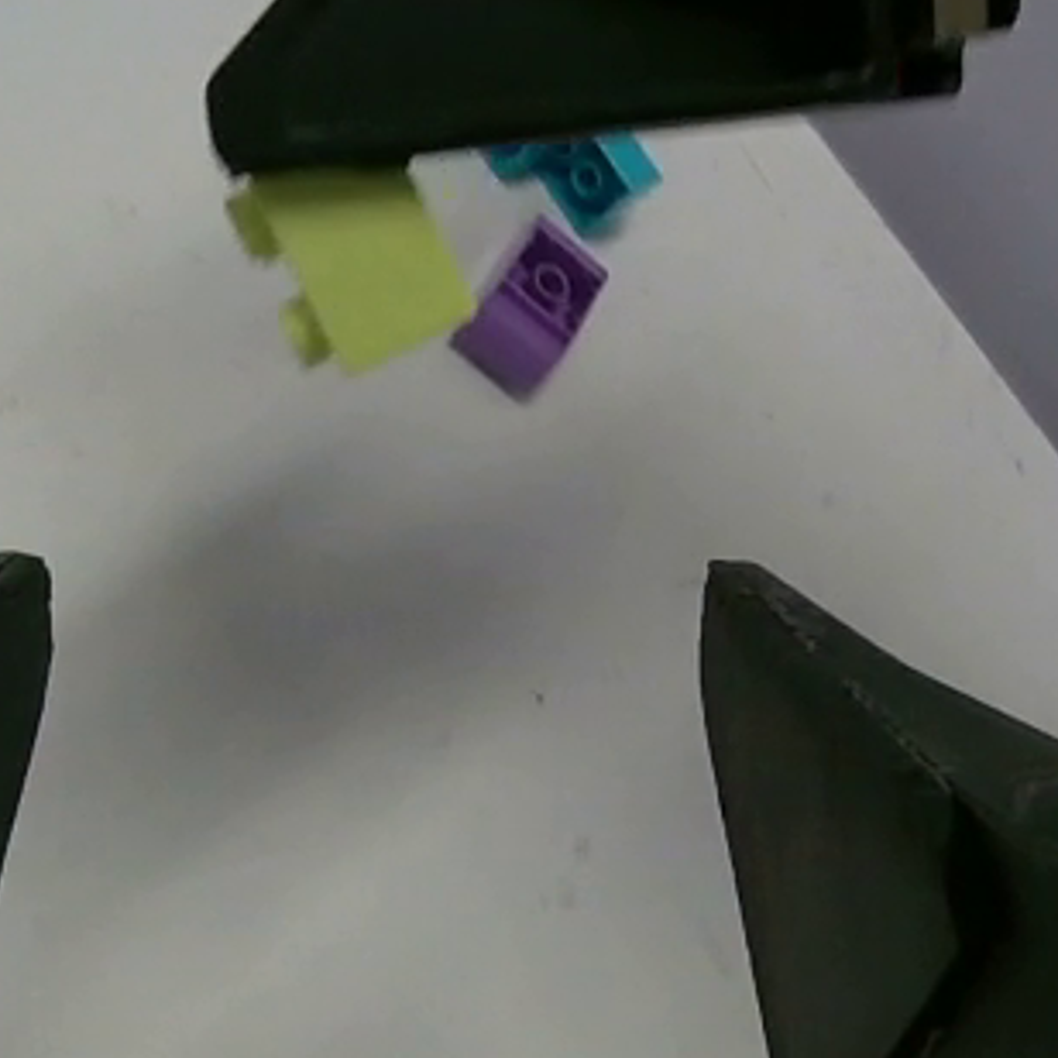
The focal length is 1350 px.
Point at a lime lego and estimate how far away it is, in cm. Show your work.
Location: (358, 266)
Endpoints: (310, 173), (401, 351)
Size in pixels = √((401 − 310)² + (351 − 173)²) = 200 px
Actual size ≈ 2.6 cm
Depth = focal length × actual size ÷ size in pixels = 1350 × 2.6 ÷ 200 = 17.6 cm
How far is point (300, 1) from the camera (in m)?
0.163
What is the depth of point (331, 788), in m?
0.357
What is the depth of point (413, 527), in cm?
40.5
